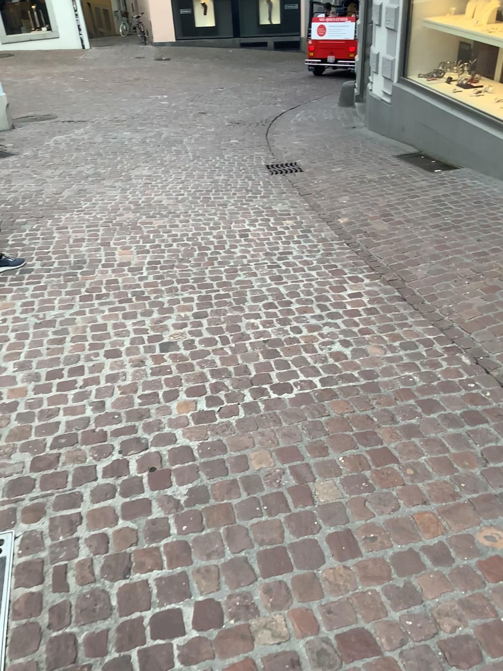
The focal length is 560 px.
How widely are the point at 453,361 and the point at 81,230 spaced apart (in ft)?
10.2

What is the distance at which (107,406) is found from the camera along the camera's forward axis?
8.06 feet

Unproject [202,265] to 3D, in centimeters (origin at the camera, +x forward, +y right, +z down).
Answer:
(388, -34, -44)

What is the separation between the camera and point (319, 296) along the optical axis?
339 cm

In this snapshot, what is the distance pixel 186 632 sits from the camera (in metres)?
1.53

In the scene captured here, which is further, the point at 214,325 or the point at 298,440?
the point at 214,325

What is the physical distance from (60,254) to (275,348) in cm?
205

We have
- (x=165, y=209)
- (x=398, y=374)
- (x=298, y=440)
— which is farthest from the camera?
(x=165, y=209)

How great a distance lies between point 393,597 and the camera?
161 cm

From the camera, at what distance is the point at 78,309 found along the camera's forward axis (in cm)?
332

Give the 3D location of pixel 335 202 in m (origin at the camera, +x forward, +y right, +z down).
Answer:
(5.00, 0.76, -1.13)

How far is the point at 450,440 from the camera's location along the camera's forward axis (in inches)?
86.3

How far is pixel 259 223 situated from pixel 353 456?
283 centimetres

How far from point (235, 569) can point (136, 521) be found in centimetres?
39

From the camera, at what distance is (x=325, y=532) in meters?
1.82

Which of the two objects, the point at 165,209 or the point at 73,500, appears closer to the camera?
the point at 73,500

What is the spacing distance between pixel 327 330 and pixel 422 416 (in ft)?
2.73

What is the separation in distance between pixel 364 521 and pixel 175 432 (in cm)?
84

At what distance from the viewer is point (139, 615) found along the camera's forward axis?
1575 millimetres

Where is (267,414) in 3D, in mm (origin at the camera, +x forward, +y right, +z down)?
(2389, 72, 368)

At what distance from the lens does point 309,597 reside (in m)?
1.62

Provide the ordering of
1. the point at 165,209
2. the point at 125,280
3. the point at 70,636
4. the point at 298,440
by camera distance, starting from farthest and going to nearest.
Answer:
the point at 165,209 → the point at 125,280 → the point at 298,440 → the point at 70,636

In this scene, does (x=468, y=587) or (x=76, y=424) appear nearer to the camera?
(x=468, y=587)
